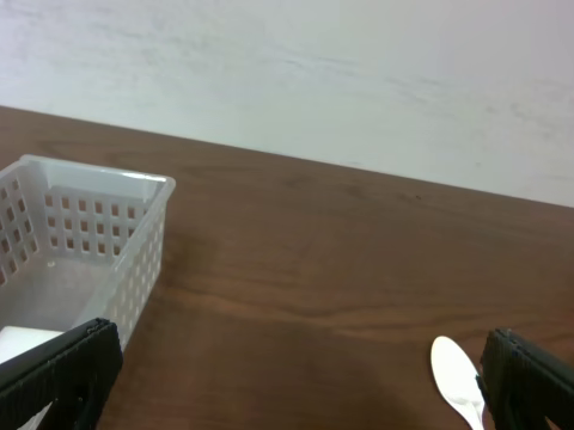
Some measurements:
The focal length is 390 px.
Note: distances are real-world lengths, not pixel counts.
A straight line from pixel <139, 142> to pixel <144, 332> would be 36.0 cm long.
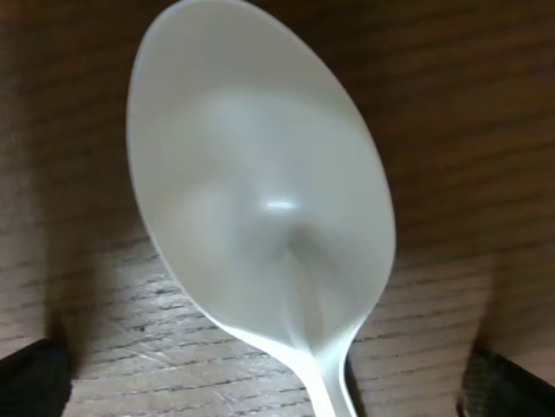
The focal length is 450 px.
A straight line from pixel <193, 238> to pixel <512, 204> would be 5.7 cm long.
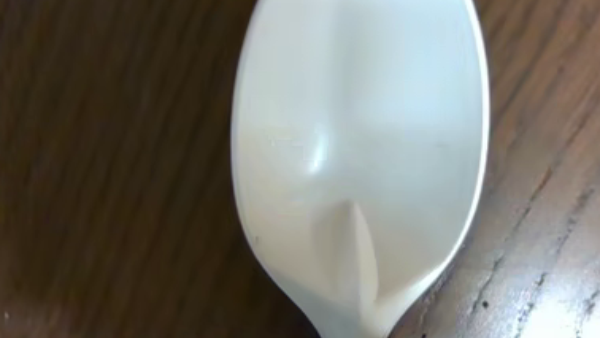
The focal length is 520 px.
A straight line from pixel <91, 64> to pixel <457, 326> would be 7.6 cm long.
